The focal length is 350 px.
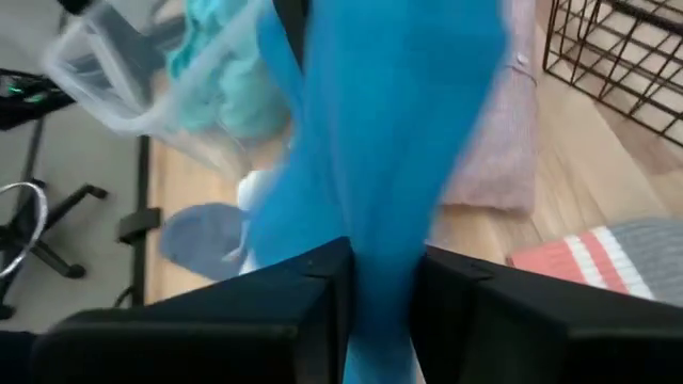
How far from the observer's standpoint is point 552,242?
0.29 m

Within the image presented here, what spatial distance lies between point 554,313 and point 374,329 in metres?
0.06

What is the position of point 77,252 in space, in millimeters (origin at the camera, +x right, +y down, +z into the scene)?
(-1197, 265, 1552)

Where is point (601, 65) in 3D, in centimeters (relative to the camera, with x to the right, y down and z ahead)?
(25.9, -12.8, 34.2)

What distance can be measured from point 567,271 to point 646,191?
10.4cm

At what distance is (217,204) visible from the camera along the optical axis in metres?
0.40

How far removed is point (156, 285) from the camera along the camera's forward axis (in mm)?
384

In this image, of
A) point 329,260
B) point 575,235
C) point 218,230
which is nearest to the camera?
point 329,260

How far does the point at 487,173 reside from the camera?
11.50 inches

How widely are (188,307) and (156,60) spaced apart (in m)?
0.57

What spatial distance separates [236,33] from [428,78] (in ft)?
0.89

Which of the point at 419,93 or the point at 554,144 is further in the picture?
the point at 554,144

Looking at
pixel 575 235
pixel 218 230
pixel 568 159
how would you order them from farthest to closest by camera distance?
pixel 218 230 > pixel 568 159 > pixel 575 235

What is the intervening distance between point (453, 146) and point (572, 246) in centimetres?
24.9

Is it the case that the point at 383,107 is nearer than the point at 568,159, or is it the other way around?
the point at 383,107

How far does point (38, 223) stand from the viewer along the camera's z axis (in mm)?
1537

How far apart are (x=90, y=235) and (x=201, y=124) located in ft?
5.30

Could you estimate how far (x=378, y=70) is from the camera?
0.09 m

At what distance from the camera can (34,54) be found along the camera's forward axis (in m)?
2.44

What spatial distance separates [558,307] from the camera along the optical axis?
45 mm

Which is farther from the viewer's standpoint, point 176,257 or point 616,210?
point 176,257

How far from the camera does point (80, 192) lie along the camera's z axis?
159.3 centimetres

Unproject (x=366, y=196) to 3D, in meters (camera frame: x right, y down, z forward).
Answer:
(0.006, 0.001, 0.090)
